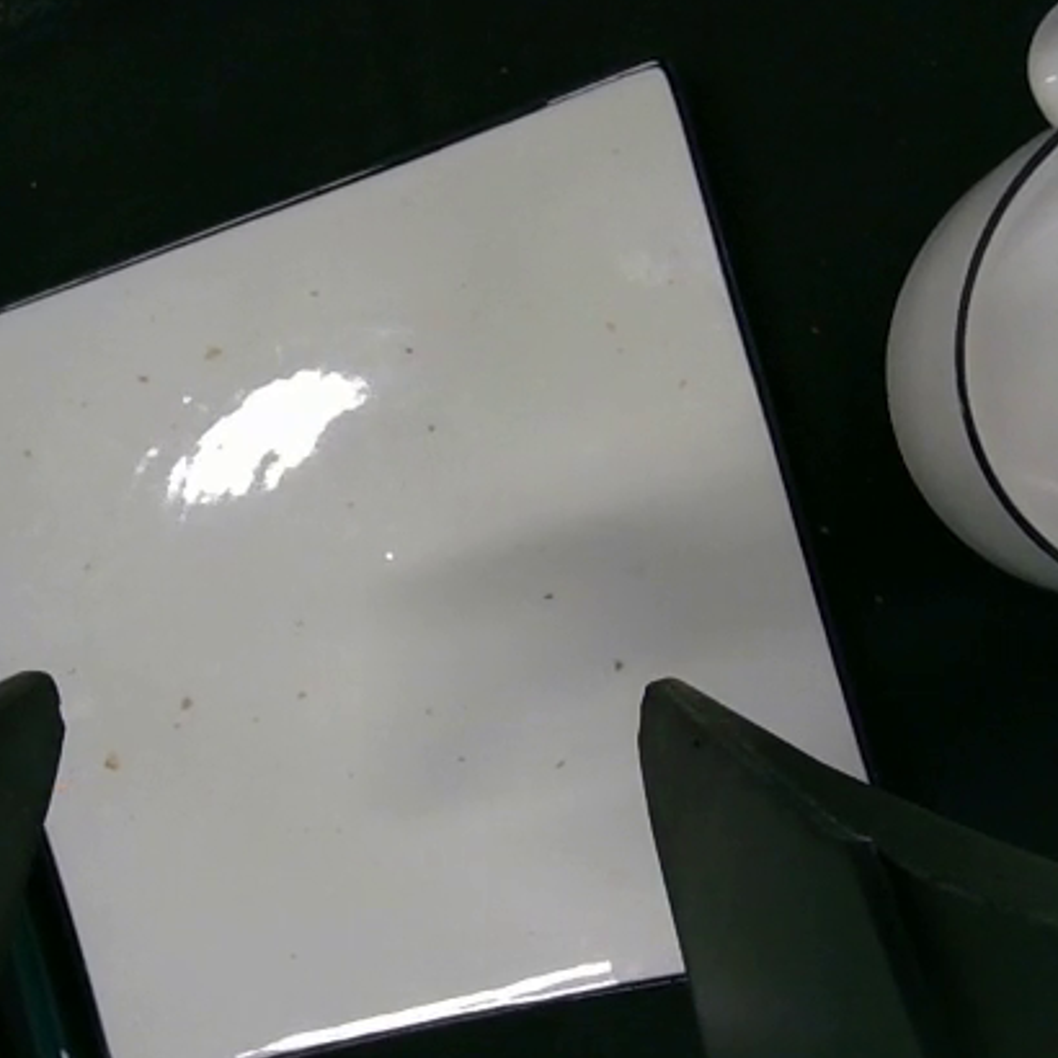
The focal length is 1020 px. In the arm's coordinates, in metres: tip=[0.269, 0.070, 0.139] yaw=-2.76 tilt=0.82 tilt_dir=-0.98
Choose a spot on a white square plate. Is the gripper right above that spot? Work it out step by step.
White square plate: pixel (352, 499)
Going straight down, the gripper lands at: (457, 614)
Gap right in the picture ≈ -0.027 m
Gap up in the picture ≈ 0.029 m
Picture right, in the arm's axes = (cos(yaw), sin(yaw)) = (cos(-2.76), sin(-2.76)) = (-0.928, -0.372)
Picture up, in the arm's axes = (-sin(yaw), cos(yaw)) = (0.372, -0.928)
Move = gap right × picture right + gap up × picture up = -0.027 × (-0.928, -0.372) + 0.029 × (0.372, -0.928) = (0.036, -0.017) m
Goal = tip + move = (0.269, 0.070) + (0.036, -0.017) = (0.305, 0.053) m
Length of the move = √(0.036² + (-0.017)²) = 0.040 m
Lined up (within 0.02 m)? 0.040 ≥ 0.02, so no
